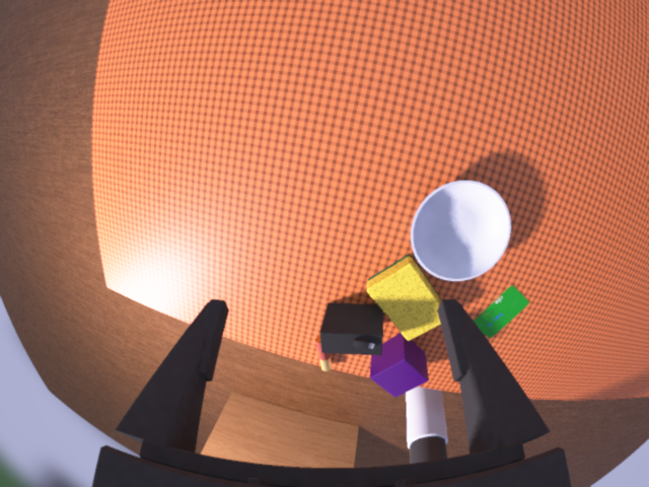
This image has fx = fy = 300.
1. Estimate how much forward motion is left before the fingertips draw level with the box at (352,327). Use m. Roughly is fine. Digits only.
0.14
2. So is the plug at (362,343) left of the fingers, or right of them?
right
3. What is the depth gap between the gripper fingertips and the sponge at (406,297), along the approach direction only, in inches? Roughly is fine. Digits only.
6
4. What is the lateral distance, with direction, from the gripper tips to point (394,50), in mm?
70 right
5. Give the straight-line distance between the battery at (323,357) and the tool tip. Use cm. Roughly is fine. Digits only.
37
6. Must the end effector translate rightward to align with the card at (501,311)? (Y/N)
Y
